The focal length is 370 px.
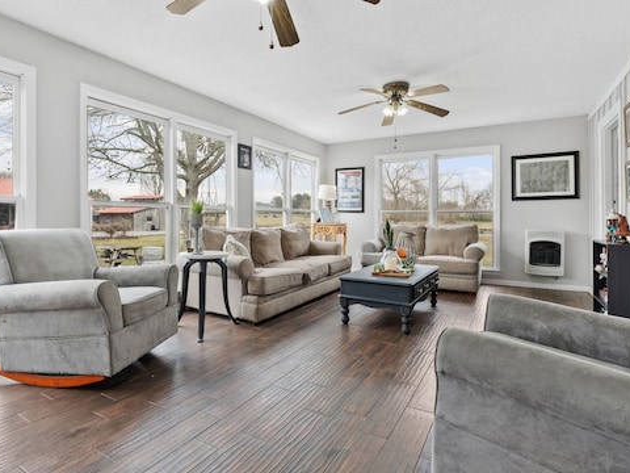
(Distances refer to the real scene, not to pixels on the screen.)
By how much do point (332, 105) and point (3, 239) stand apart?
3.81 metres

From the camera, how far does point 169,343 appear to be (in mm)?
2928

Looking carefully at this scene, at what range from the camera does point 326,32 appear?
292 cm

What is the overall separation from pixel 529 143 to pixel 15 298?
6427 mm

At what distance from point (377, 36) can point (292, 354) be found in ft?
8.56

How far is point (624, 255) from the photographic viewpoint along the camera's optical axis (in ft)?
9.85

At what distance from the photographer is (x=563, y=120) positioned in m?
5.49

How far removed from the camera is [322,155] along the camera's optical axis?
7.16m

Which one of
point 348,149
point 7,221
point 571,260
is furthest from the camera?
point 348,149

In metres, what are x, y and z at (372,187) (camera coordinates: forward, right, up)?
(6.89, 1.05, 0.92)

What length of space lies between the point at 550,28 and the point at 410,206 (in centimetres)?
386

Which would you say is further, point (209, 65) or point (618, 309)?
point (209, 65)

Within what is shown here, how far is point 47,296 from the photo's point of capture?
6.70ft

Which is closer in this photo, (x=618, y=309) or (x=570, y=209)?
(x=618, y=309)

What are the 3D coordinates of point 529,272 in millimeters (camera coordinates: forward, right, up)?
(5637, 3203, -541)

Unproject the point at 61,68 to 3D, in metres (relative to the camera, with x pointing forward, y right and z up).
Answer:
(3.00, -2.14, 1.41)

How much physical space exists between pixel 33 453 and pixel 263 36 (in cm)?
305

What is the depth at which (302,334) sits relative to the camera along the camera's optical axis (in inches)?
127

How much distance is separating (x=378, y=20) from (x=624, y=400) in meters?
2.76

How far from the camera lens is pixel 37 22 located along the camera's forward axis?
2740 mm

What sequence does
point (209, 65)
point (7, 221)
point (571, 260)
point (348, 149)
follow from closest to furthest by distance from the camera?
1. point (7, 221)
2. point (209, 65)
3. point (571, 260)
4. point (348, 149)

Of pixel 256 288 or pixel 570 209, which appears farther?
pixel 570 209

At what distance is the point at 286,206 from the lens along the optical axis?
20.6ft
